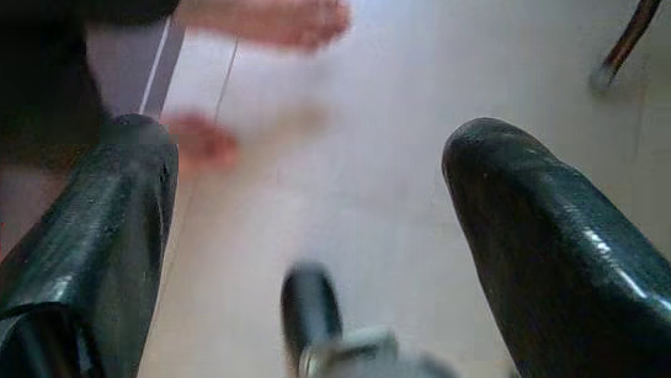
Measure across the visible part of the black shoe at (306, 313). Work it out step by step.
Physical span ≈ 7.1 cm
Edges: (282, 319), (336, 306)
Span in pixels = √((336 - 282)² + (319 - 306)²) = 56 px
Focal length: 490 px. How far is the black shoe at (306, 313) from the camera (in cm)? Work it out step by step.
Distance = focal length · physical span / span in pixels = 490 · 7.1 / 56 = 62.1 cm
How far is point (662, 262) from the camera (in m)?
0.058
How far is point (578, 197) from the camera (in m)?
0.067
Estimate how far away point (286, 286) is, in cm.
62.7
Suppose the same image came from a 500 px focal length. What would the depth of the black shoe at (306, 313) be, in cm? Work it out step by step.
Distance = focal length · physical span / span in pixels = 500 · 7.1 / 56 = 63.4 cm
